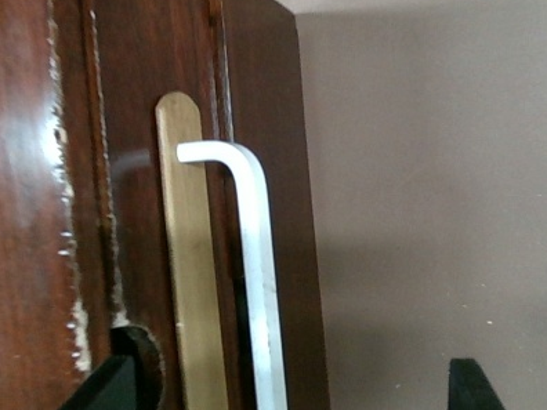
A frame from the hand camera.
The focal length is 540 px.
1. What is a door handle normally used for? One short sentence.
It is used to pull or push a door open or closed.
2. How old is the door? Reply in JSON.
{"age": null, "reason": "can't tell from the photo"}
3. How far is the point at (241, 318) from where the picture was taken? [centimeters] Round it. Write numbers in words.
Twenty-four centimetres
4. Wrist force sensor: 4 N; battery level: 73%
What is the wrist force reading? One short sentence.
The wrist force reading is 4 N.
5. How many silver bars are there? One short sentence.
There is one silver bar.
